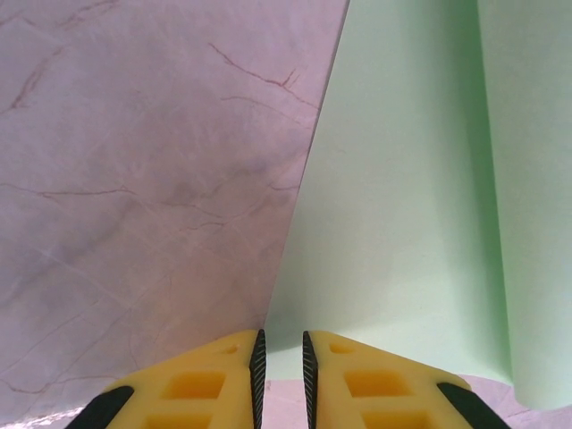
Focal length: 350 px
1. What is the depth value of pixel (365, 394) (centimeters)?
7
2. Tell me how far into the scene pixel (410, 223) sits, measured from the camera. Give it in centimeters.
9
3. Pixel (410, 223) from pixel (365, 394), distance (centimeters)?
4
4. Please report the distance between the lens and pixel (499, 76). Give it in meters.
0.08
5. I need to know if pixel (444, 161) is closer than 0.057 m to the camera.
no
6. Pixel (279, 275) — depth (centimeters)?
9
